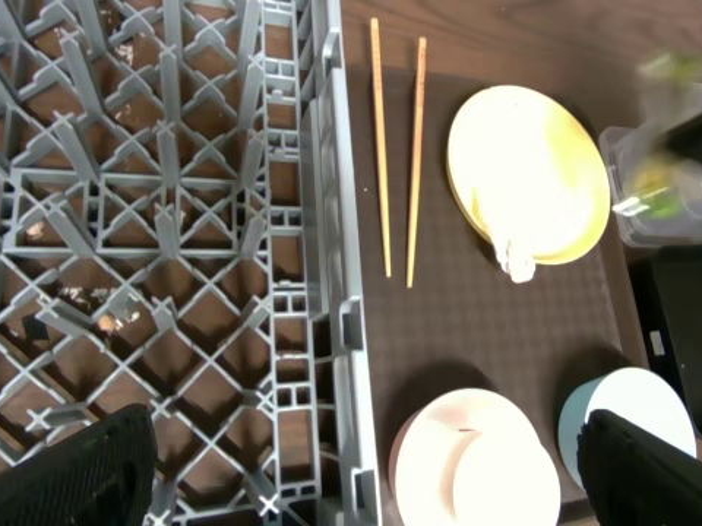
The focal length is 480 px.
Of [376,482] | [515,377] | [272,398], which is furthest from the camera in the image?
[515,377]

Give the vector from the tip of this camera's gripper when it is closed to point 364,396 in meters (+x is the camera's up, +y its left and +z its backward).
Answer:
(-0.042, -0.005, -0.174)

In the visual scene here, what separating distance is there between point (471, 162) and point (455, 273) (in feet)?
0.370

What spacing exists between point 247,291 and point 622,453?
11.88 inches

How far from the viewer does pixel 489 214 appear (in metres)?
0.440

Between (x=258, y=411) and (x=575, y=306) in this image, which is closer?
(x=258, y=411)

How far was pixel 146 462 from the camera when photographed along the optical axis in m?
0.095

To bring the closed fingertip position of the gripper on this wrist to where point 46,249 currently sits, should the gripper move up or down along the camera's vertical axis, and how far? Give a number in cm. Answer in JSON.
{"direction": "up", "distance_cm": 4.3}

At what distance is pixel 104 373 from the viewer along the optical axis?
1.039 ft

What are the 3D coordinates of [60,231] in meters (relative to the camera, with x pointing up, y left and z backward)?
(0.018, 0.164, -0.273)

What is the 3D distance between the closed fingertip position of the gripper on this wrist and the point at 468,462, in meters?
0.223

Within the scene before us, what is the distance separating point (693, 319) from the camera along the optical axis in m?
0.489

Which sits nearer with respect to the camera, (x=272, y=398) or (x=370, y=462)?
(x=370, y=462)

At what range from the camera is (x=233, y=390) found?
336mm

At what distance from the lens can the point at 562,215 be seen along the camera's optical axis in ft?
1.536

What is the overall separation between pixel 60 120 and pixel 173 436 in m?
0.205

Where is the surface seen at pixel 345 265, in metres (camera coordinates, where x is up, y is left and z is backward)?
(-0.001, 0.003, -0.287)

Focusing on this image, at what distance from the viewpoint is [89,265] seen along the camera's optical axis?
1.072 feet

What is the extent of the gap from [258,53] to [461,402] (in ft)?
1.068

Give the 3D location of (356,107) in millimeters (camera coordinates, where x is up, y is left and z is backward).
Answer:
(141, -5, -429)

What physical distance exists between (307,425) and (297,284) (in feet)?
0.338

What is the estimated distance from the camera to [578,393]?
404 mm

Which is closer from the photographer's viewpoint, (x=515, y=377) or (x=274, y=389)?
(x=274, y=389)

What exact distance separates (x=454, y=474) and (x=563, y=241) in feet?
0.888

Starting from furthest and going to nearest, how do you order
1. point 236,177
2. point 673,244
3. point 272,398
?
point 673,244
point 236,177
point 272,398

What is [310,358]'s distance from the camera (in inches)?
13.75

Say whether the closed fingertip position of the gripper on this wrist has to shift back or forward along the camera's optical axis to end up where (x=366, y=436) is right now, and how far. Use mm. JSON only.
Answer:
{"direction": "forward", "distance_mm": 169}
